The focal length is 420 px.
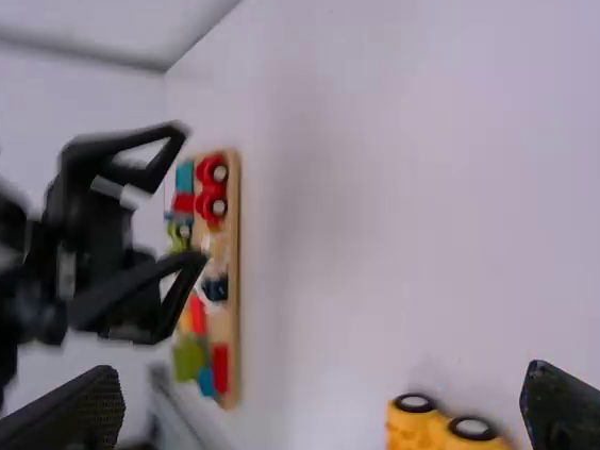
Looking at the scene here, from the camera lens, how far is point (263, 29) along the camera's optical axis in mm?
489

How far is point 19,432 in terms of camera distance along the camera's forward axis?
66mm

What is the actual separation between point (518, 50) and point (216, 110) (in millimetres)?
466

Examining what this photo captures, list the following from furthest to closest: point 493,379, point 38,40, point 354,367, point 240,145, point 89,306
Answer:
point 38,40 → point 240,145 → point 354,367 → point 493,379 → point 89,306

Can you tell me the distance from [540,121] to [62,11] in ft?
2.330

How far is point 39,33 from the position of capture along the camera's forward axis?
733 mm

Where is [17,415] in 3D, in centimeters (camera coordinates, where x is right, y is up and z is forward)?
(-4.7, -3.2, 7.1)

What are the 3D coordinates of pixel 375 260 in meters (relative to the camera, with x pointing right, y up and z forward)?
(0.062, -0.029, 0.340)

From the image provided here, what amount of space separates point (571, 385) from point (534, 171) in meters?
0.179

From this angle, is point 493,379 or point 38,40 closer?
point 493,379

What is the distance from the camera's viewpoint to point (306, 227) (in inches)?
16.79

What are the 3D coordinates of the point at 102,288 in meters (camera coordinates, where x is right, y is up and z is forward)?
(-0.106, -0.035, 0.228)

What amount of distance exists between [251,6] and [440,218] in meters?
0.379

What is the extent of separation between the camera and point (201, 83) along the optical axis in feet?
2.207

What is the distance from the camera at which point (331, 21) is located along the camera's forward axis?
1.236 ft

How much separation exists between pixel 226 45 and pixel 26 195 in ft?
1.618

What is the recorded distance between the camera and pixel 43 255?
0.262 m

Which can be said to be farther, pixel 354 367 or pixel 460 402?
pixel 354 367

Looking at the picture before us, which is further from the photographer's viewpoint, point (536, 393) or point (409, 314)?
point (409, 314)

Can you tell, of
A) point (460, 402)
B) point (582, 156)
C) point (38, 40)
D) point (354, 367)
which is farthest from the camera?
point (38, 40)

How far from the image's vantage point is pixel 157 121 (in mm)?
911

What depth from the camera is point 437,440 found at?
10.40 inches

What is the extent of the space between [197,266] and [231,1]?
0.456m
